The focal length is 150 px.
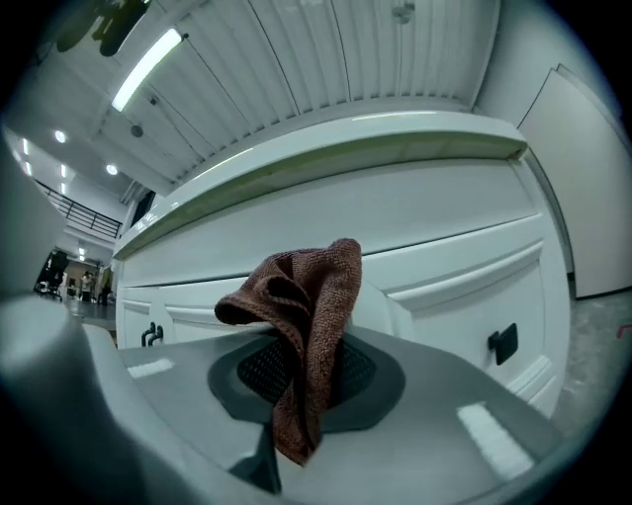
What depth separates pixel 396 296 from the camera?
0.361ft

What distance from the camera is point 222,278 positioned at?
15.7 centimetres

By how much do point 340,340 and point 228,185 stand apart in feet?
0.61

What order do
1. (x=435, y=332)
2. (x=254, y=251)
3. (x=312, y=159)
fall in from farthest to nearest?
(x=254, y=251) → (x=312, y=159) → (x=435, y=332)

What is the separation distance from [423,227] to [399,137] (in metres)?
0.09

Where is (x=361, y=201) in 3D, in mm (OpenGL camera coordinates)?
(46, 52, -142)

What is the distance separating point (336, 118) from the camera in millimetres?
1466

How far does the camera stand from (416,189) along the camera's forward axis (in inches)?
5.21

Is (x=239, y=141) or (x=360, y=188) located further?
(x=239, y=141)

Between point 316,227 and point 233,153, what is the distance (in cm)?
253.2

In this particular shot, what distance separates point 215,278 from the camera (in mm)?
159

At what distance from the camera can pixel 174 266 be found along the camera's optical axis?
18.3cm

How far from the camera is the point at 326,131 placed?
0.13 m

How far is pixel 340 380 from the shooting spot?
76 millimetres

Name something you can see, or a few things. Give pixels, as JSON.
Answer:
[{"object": "cloth", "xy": [301, 316]}]

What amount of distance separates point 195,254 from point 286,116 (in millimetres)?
2350

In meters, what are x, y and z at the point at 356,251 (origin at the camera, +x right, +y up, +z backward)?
(0.023, 0.001, -0.084)

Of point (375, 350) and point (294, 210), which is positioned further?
point (294, 210)
